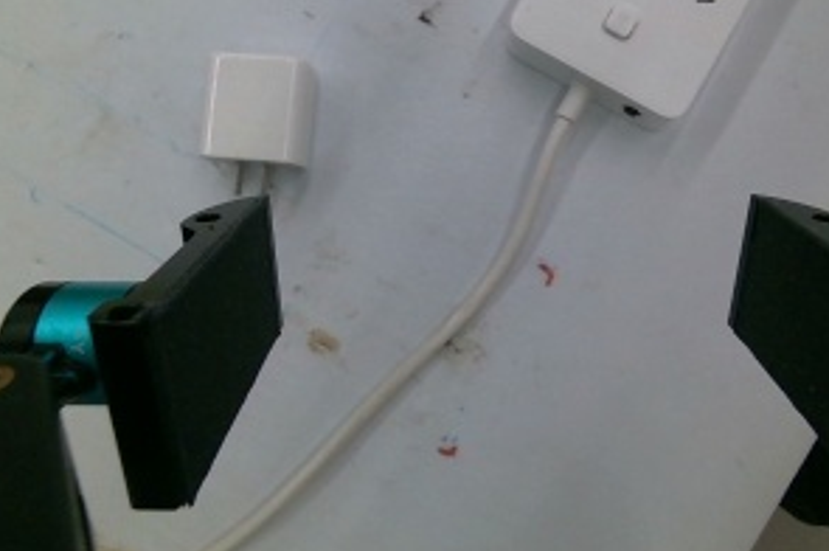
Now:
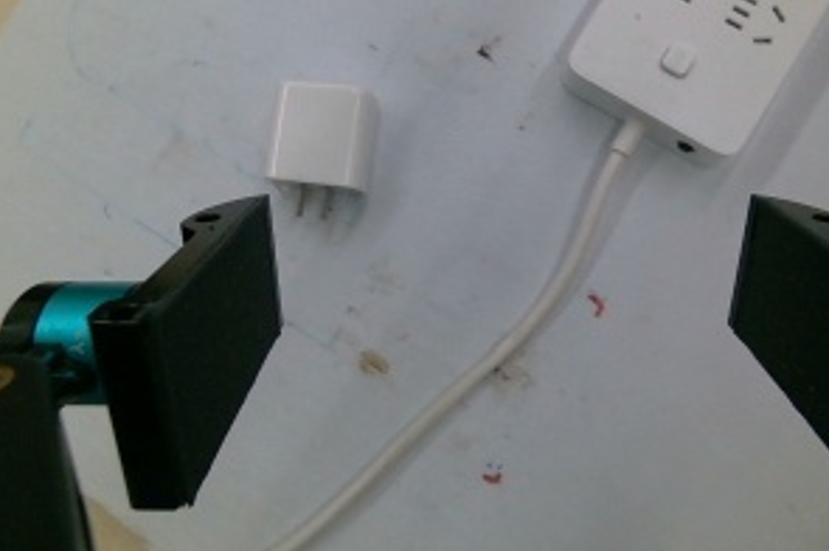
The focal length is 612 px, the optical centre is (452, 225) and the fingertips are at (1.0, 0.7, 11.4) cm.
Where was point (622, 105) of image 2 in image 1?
[566, 69]
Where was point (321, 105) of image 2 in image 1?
[256, 77]
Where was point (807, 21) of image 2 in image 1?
out of view
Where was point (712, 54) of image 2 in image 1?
[655, 15]
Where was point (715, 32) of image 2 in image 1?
out of view
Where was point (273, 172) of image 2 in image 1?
[209, 150]
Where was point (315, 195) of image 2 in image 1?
[254, 172]
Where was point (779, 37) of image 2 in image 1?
out of view
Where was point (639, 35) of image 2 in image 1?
out of view
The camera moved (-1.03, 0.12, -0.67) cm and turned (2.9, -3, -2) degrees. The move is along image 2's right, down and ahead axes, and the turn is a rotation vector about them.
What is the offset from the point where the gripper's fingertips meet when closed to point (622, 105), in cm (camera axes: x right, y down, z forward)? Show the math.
Match in image 1: (566, 69)
Lens distortion: small
Corrected for the turn = (566, 69) rotated by (-2.9, 3, 2) degrees = (603, 105)
Shift in x = 603 - 622 = -19 px
Pixels from centre = 603 - 452 = 151 px
Depth = (focal length × move right - pixels from centre × move ahead) / shift = (612 × (-1.03) - 151 × (-0.67)) / (-19) = (-630.36 - (-101.17)) / (-19) = -529.19 / (-19) = 27.9 cm
Right of the camera = (x - centre x) × depth / focal length = (622 - 452) × 27.9 / 612 = 7.8 cm
Down from the camera = (y - centre y) × depth / focal length = (105 - 225) × 27.9 / 612 = -5.5 cm
From the fingertips = (right, down, depth) - fingertips = (7.8, -5.5, 27.9) - (1.0, 0.7, 11.4) = (6.8, -6.2, 16.5) cm
If I closed now, would that point be between the fingertips? no
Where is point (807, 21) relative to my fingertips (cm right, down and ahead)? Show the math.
Match in image 1: out of view, so can't triangulate
Estimated depth ≈ 26.4 cm
Right of the camera ≈ 15.5 cm
Down from the camera ≈ -8.9 cm
From the fingertips = (right, down, depth) - fingertips = (15.5, -8.9, 26.4) - (1.0, 0.7, 11.4) = (14.5, -9.6, 15.0) cm
If I closed now, would that point be between the fingertips? no
